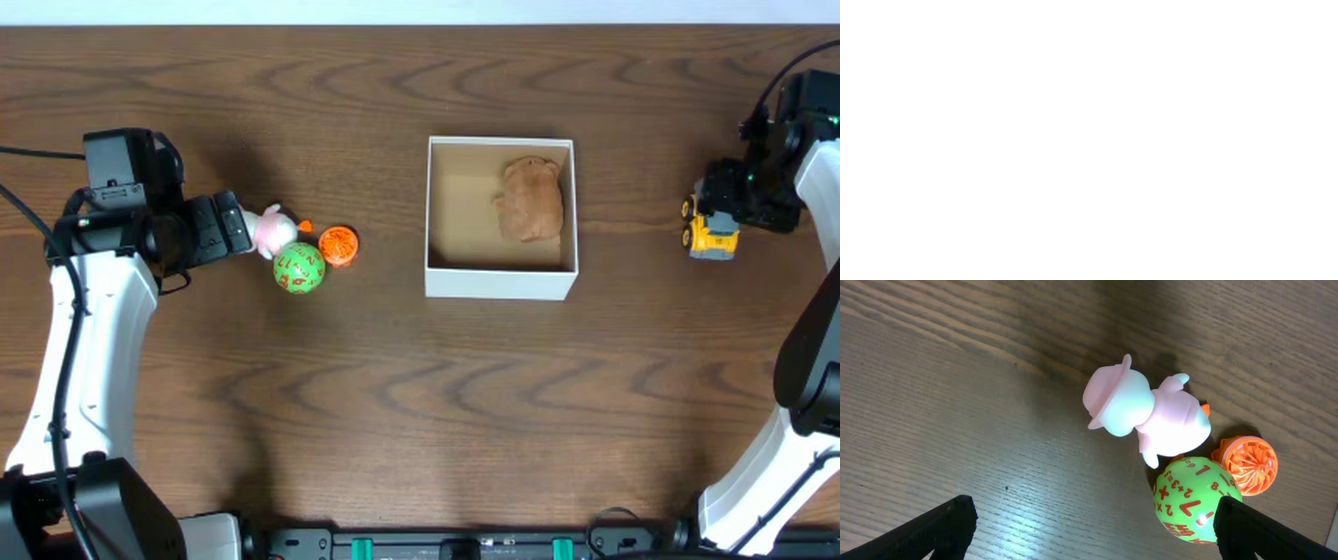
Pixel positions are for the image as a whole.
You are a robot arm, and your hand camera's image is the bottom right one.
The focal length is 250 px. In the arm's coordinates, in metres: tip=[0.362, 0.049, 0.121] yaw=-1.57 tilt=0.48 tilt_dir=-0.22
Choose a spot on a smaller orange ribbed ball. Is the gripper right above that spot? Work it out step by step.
Smaller orange ribbed ball: at (1248, 463)
Where the gripper would land: (1071, 459)
Error right in the image ≈ 0.150 m
Error up in the image ≈ 0.001 m
Image right, in the arm's axes = (cos(yaw), sin(yaw)) = (cos(-1.57), sin(-1.57)) = (0.001, -1.000)
Image up, in the arm's axes = (-sin(yaw), cos(yaw)) = (1.000, 0.001)
Move = error right × image right + error up × image up = 0.150 × (0.001, -1.000) + 0.001 × (1.000, 0.001) = (0.001, -0.150) m
Target = tip + move = (0.362, 0.049) + (0.001, -0.150) = (0.363, -0.101) m
Length of the move = √(0.001² + (-0.150)²) = 0.150 m
Lined up (within 0.02 m)? 0.150 ≥ 0.02, so no
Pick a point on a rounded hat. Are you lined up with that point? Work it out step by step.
Rounded hat: at (1103, 388)
Where the gripper would land: (1071, 459)
Error right in the image ≈ 0.020 m
Error up in the image ≈ 0.058 m
Image right, in the arm's axes = (cos(yaw), sin(yaw)) = (cos(-1.57), sin(-1.57)) = (0.001, -1.000)
Image up, in the arm's axes = (-sin(yaw), cos(yaw)) = (1.000, 0.001)
Move = error right × image right + error up × image up = 0.020 × (0.001, -1.000) + 0.058 × (1.000, 0.001) = (0.058, -0.020) m
Target = tip + move = (0.362, 0.049) + (0.058, -0.020) = (0.420, 0.029) m
Length of the move = √(0.058² + (-0.020)²) = 0.061 m
Lined up (within 0.02 m)? 0.061 ≥ 0.02, so no
